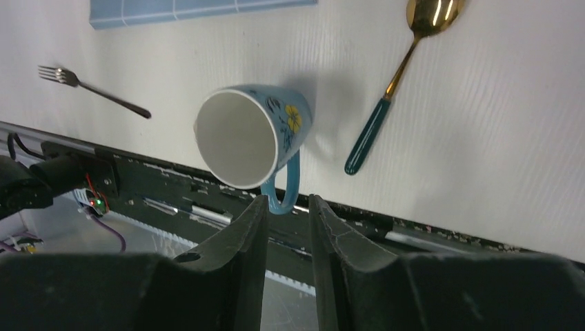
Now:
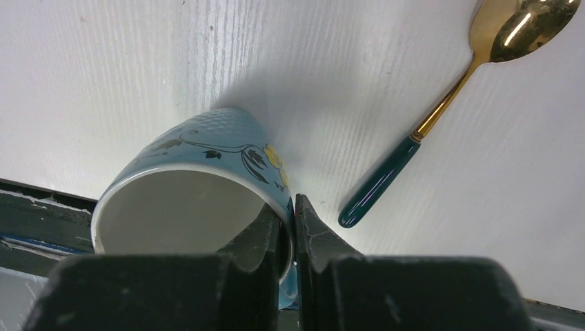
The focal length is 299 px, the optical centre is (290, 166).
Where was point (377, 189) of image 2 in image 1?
[366, 140]
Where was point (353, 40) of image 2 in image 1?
[336, 38]
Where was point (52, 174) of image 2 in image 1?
[173, 151]
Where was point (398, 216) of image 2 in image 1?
[391, 167]
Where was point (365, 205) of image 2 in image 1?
[360, 153]
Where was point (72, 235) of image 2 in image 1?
[180, 196]
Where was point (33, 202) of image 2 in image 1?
[162, 172]
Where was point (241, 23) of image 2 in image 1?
[273, 39]
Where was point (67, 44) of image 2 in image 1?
[187, 66]
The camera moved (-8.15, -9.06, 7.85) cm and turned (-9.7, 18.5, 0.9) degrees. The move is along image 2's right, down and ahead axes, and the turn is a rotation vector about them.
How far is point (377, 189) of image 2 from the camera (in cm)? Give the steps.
Same point in image 1: (366, 140)
Lens distortion: small
Without the rotation = (366, 140) rotated by (9.7, -18.5, -0.9) degrees = (268, 88)
Parallax in x = 268 - 377 = -109 px
Pixels from centre = 268 - 290 = -22 px
Depth = (focal length * move right - pixels from centre * move ahead) / parallax = (299 * (-8.15) - (-22) * 7.85) / (-109) = (-2436.85 - (-172.7)) / (-109) = -2264.15 / (-109) = 20.8 cm
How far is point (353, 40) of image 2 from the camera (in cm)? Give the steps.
Same point in image 1: (336, 38)
Lens distortion: small
Without the rotation = (336, 38) rotated by (9.7, -18.5, -0.9) degrees = (235, -28)
Parallax in x = 235 - 353 = -118 px
Pixels from centre = 235 - 290 = -55 px
Depth = (focal length * move right - pixels from centre * move ahead) / parallax = (299 * (-8.15) - (-55) * 7.85) / (-118) = (-2436.85 - (-431.75)) / (-118) = -2005.1 / (-118) = 17.0 cm
